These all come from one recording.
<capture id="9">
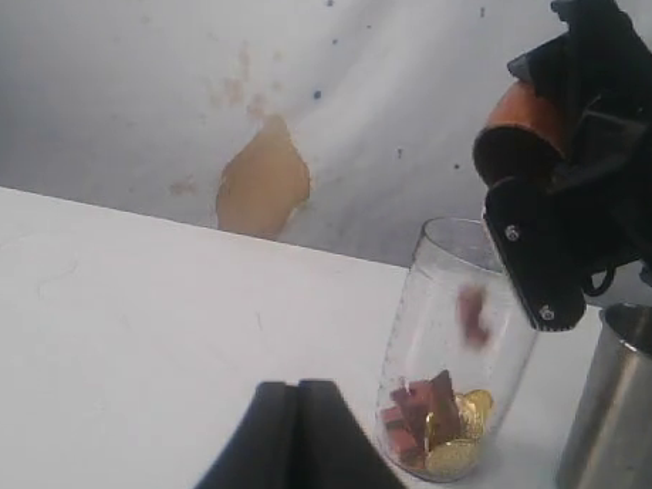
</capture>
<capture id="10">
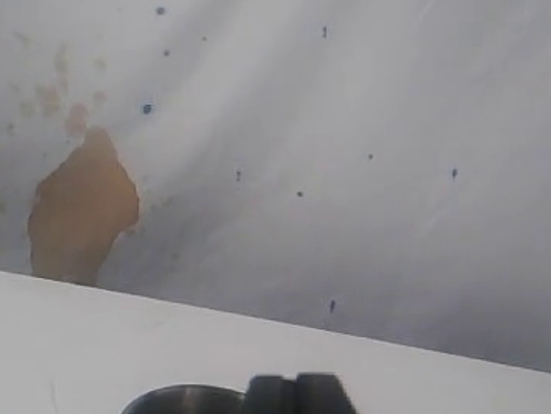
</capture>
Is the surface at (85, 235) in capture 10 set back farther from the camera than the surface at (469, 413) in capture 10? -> yes
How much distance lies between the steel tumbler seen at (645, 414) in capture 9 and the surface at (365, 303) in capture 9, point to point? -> 0.304 metres
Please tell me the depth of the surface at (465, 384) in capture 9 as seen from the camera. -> Estimated at 0.410 metres.
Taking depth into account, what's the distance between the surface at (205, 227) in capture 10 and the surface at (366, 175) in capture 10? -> approx 0.181 metres
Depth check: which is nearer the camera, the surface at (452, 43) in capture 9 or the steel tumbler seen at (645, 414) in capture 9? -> The steel tumbler seen at (645, 414) in capture 9, I think.
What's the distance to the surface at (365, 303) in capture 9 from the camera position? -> It's roughly 0.675 metres from the lens.
